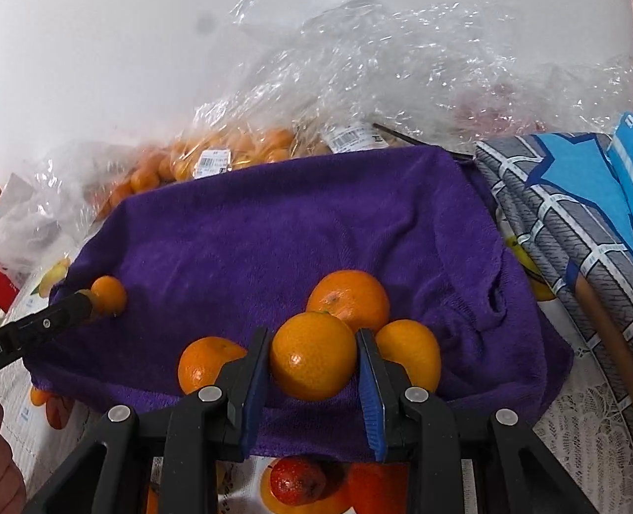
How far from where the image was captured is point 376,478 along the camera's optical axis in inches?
4.26

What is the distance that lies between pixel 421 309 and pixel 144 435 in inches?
5.66

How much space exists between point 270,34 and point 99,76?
303 millimetres

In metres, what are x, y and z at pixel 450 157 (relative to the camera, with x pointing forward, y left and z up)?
(0.211, -0.103, 0.077)

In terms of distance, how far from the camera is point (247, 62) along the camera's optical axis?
323 mm

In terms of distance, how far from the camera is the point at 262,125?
1.047 ft

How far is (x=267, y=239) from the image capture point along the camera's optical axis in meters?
0.235

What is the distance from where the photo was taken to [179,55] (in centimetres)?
32.2

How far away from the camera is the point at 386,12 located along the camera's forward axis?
0.261m

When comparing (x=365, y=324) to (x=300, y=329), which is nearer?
(x=300, y=329)

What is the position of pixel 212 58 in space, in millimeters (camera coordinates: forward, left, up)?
(325, 137, 264)

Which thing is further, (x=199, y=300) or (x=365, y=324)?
(x=199, y=300)

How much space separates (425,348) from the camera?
116 mm

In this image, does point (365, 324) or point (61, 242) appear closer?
point (365, 324)

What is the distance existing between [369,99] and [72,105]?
1.712ft

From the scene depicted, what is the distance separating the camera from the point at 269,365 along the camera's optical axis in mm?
105

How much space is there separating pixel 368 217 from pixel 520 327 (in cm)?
13.8

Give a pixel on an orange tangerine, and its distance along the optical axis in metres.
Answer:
[313,354], 0.100 metres
